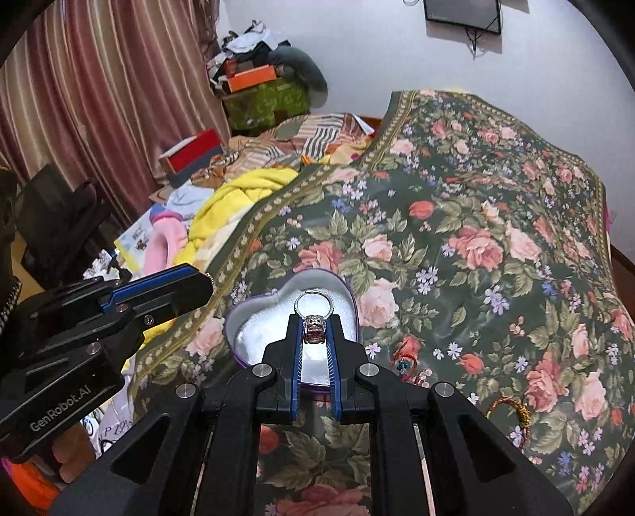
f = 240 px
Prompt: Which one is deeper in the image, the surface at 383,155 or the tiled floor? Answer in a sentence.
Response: I don't see the tiled floor anywhere in the frame.

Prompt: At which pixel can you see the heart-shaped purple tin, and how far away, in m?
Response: 258,330, 0.179 meters

